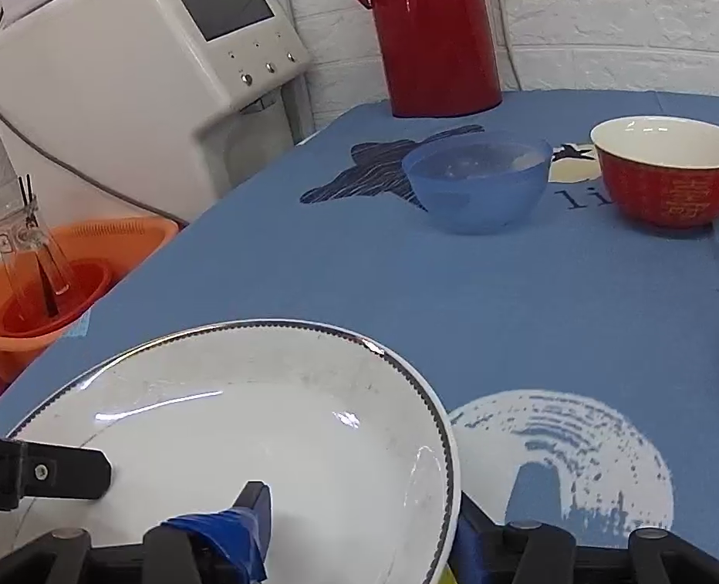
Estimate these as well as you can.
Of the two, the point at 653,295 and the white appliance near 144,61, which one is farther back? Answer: The white appliance near 144,61
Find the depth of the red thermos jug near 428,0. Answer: 58 cm
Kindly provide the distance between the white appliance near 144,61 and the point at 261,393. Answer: 55 cm
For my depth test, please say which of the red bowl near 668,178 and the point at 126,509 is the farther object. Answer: The red bowl near 668,178
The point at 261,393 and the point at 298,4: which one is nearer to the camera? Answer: The point at 261,393
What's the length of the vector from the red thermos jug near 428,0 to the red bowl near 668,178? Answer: 40 cm
